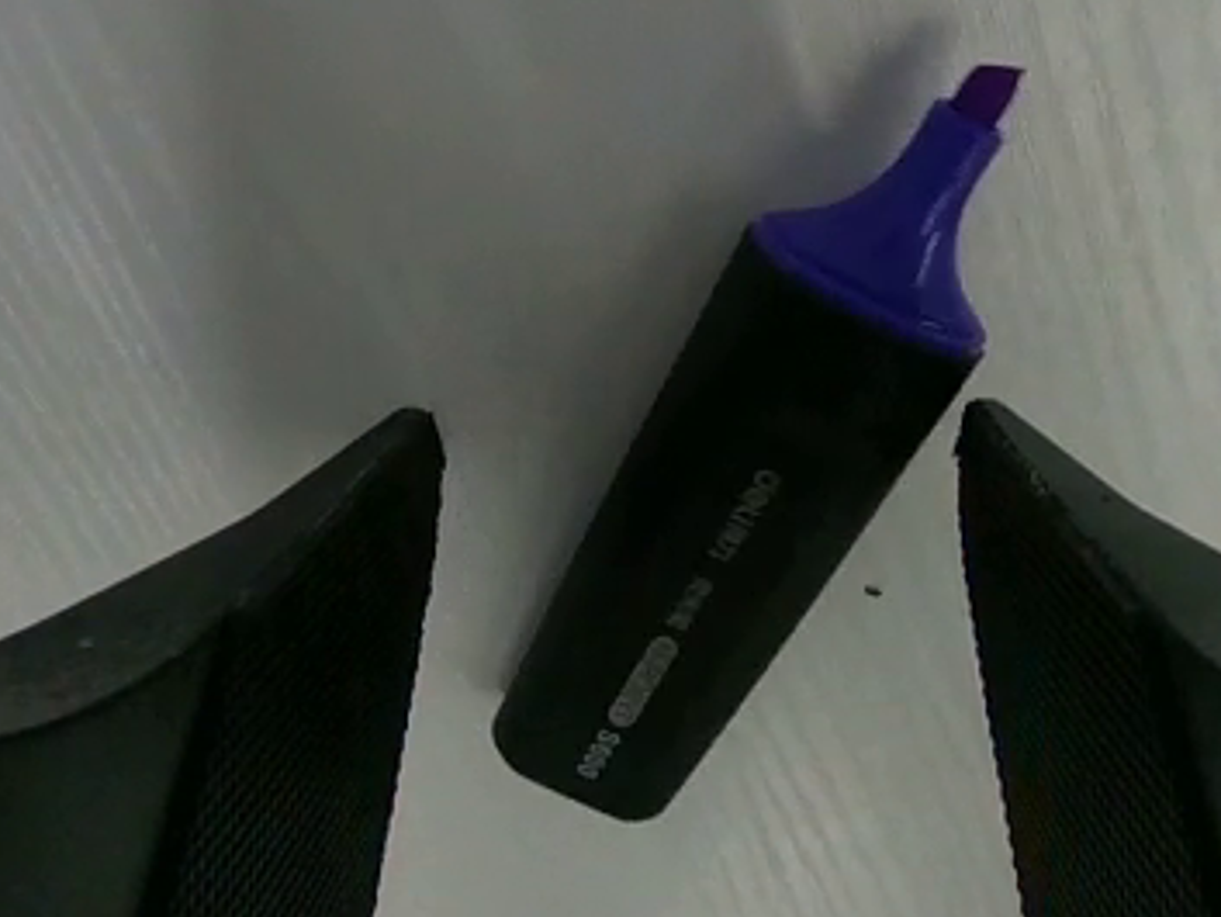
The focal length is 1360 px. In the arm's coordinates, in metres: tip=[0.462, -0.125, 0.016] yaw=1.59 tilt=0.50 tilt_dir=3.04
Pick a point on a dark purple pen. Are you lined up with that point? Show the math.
Dark purple pen: pixel (835, 344)
Going straight down, the gripper lands at: (689, 435)
Gap right in the image ~ 0.014 m
Gap up in the image ~ 0.014 m
Image right, in the arm's axes = (cos(yaw), sin(yaw)) = (cos(1.59), sin(1.59)) = (-0.019, 1.000)
Image up, in the arm's axes = (-sin(yaw), cos(yaw)) = (-1.000, -0.019)
Move = gap right * image right + gap up * image up = 0.014 * (-0.019, 1.000) + 0.014 * (-1.000, -0.019) = (-0.014, 0.014) m
Target = tip + move = (0.462, -0.125) + (-0.014, 0.014) = (0.448, -0.111) m
Length of the move = sqrt((-0.014)**2 + 0.014**2) = 0.01980 m
Lined up (within 0.02 m)? 0.01980 < 0.02, so yes
